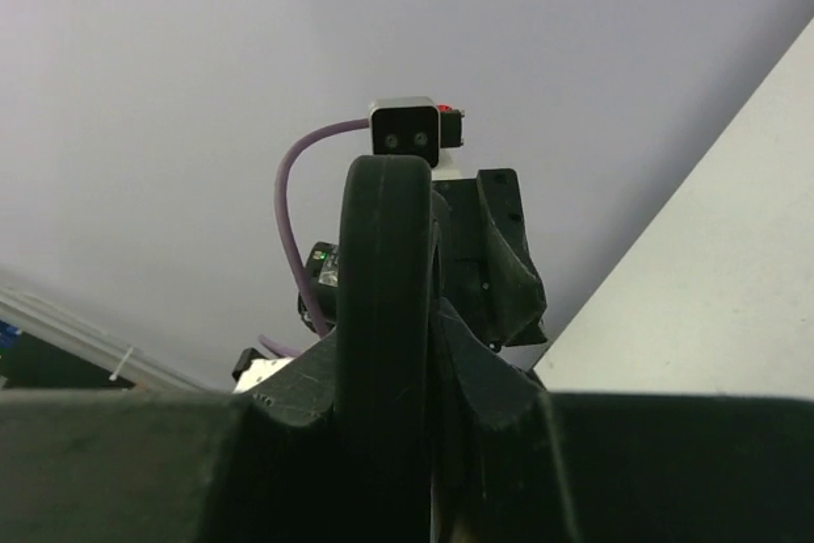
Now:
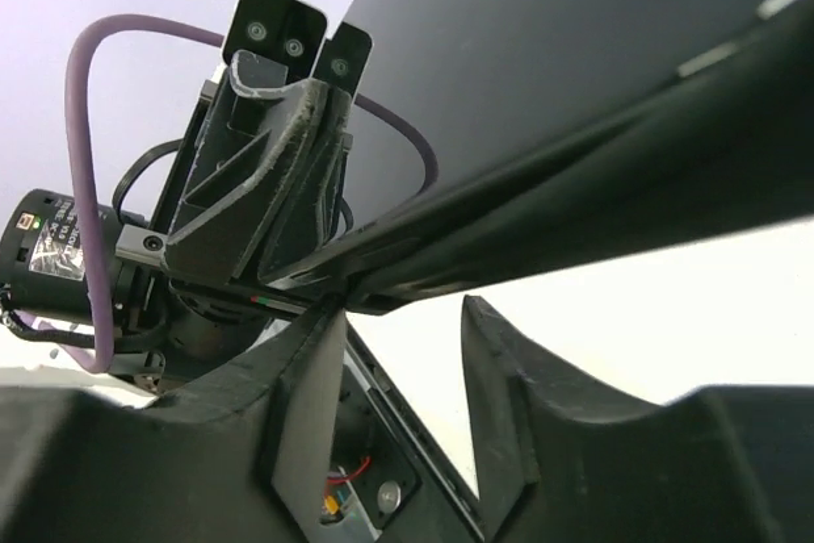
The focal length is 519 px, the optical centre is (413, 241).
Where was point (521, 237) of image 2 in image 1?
moved
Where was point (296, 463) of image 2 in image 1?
on the gripper
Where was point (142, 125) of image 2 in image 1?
hidden
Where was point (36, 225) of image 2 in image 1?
moved
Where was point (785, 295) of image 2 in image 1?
out of view
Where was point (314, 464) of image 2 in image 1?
on the gripper
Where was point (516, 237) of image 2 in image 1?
moved
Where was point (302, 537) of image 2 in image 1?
on the gripper
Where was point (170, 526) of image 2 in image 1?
on the gripper
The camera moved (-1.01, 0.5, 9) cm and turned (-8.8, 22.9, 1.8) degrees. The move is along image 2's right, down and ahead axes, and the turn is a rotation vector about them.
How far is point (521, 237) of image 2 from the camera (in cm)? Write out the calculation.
In image 1: it moved, so can't triangulate
Depth ≈ 8.3 cm
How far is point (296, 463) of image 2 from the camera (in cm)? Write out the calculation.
In image 1: it moves with the camera, so can't triangulate
Depth ≈ 8.2 cm
